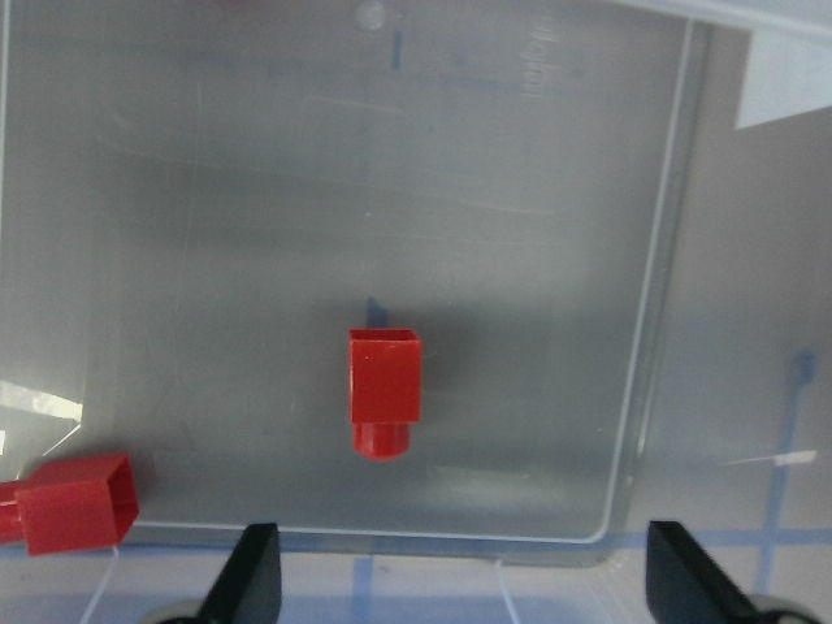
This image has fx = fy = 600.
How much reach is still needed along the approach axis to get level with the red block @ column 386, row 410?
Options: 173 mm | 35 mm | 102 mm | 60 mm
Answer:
102 mm
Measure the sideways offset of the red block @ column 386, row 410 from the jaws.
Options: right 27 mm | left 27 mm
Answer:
left 27 mm
